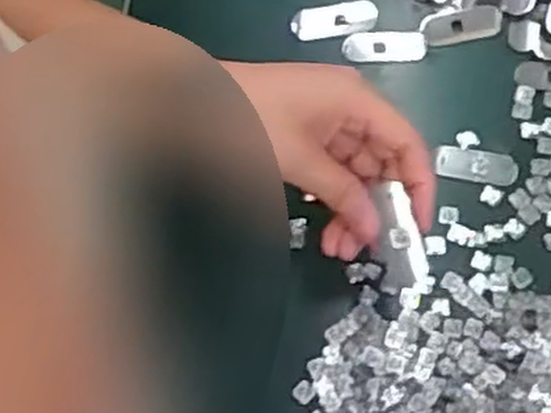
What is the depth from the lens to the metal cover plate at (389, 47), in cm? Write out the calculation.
Edge pixels: (340, 47), (427, 46)
Actual span across the view: about 5.3 cm
Span in the image = sqrt((427 - 340)^2 + (47 - 46)^2) = 87 px
Focal length: about 860 px
Depth = focal length * actual span / span in the image = 860 * 5.3 / 87 = 52.4 cm
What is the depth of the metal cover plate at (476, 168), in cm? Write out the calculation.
Edge pixels: (434, 159), (518, 173)
Actual span across the view: about 5.0 cm
Span in the image = sqrt((518 - 434)^2 + (173 - 159)^2) = 85 px
Depth = focal length * actual span / span in the image = 860 * 5.0 / 85 = 50.6 cm
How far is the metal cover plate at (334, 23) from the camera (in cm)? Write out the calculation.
Edge pixels: (289, 28), (378, 13)
Actual span across the view: about 5.6 cm
Span in the image = sqrt((378 - 289)^2 + (28 - 13)^2) = 90 px
Depth = focal length * actual span / span in the image = 860 * 5.6 / 90 = 53.5 cm
